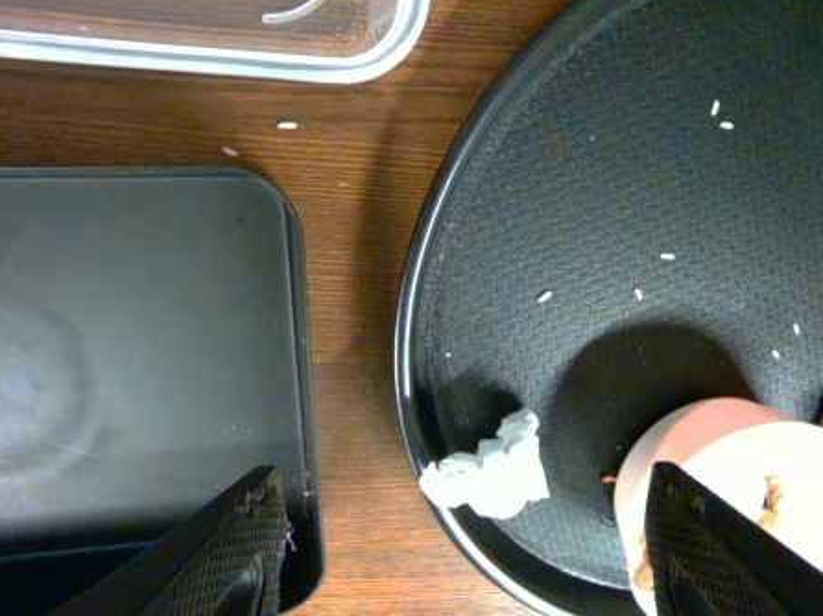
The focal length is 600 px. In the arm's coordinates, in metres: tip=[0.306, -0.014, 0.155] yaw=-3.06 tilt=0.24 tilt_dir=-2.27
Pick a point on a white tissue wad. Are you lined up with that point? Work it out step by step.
White tissue wad: at (491, 480)
Spot straight below the gripper: (405, 265)
Error right in the image: about 0.035 m
Error up in the image: about -0.095 m
Image right, in the arm's axes = (cos(yaw), sin(yaw)) = (cos(-3.06), sin(-3.06)) = (-0.997, -0.082)
Image up, in the arm's axes = (-sin(yaw), cos(yaw)) = (0.082, -0.997)
Move = error right * image right + error up * image up = 0.035 * (-0.997, -0.082) + (-0.095) * (0.082, -0.997) = (-0.043, 0.092) m
Target = tip + move = (0.306, -0.014) + (-0.043, 0.092) = (0.263, 0.078) m
Length of the move = sqrt((-0.043)^2 + 0.092^2) = 0.102 m
Lined up (within 0.02 m)? 0.102 >= 0.02, so no
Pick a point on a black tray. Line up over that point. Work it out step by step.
Black tray: at (598, 176)
Spot straight below the gripper: (405, 265)
Error right in the image: about 0.083 m
Error up in the image: about 0.032 m
Image right, in the arm's axes = (cos(yaw), sin(yaw)) = (cos(-3.06), sin(-3.06)) = (-0.997, -0.082)
Image up, in the arm's axes = (-sin(yaw), cos(yaw)) = (0.082, -0.997)
Move = error right * image right + error up * image up = 0.083 * (-0.997, -0.082) + 0.032 * (0.082, -0.997) = (-0.080, -0.039) m
Target = tip + move = (0.306, -0.014) + (-0.080, -0.039) = (0.226, -0.053) m
Length of the move = sqrt((-0.080)^2 + (-0.039)^2) = 0.089 m
Lined up to begin with (within 0.02 m)? 0.089 >= 0.02, so no
